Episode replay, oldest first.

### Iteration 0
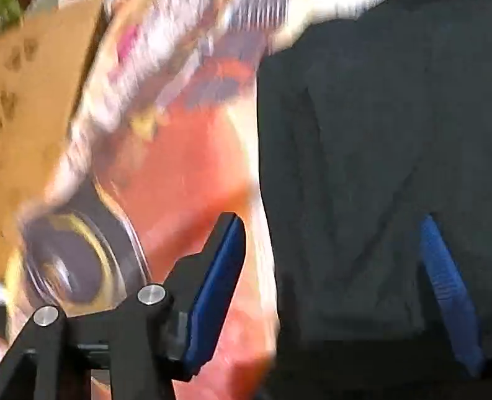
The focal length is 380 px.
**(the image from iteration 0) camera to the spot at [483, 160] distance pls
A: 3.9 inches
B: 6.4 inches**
B


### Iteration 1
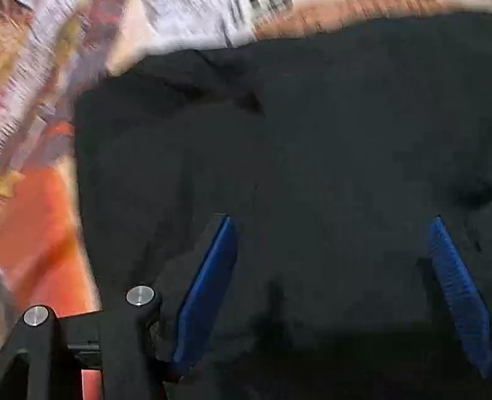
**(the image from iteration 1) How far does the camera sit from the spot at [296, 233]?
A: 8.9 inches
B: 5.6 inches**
A

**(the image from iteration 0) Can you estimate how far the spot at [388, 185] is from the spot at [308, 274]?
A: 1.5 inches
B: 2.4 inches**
B

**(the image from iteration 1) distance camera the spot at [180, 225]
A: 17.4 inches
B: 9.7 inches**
B

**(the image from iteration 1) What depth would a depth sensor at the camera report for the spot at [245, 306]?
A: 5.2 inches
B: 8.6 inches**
B

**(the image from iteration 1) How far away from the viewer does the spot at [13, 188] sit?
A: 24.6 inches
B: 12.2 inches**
B

